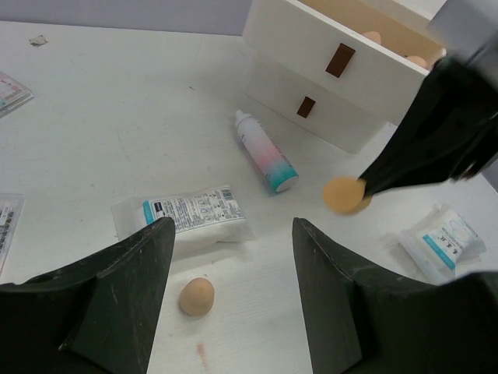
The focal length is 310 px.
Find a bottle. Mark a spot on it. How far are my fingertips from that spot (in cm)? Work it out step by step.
Where the fingertips would meet: pixel (232, 224), depth ≈ 14.9 cm
Bottle: pixel (264, 152), depth ≈ 47.5 cm
Forward = object depth - fingertip depth = 47.5 - 14.9 = 32.6 cm
Right of the fingertips ≈ 3.9 cm
Down from the fingertips ≈ -7.5 cm
Total distance = sqrt(forward^2 + right^2 + down^2) = sqrt(32.6^2 + 3.9^2 + (-7.5)^2) = 33.7 cm
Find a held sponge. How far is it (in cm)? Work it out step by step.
Location: (344, 195)
Edge pixels: (322, 195), (362, 195)
Apparent span = 362 - 322 = 40 px
Actual span ≈ 3.7 cm
Depth = focal length * actual span / apparent span = 310 * 3.7 / 40 = 28.7 cm
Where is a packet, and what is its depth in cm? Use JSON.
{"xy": [187, 214], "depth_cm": 37.3}
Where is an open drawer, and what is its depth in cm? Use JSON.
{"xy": [303, 43], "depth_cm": 38.2}
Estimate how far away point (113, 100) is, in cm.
49.4
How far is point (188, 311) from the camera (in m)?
0.341
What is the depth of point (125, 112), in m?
0.488
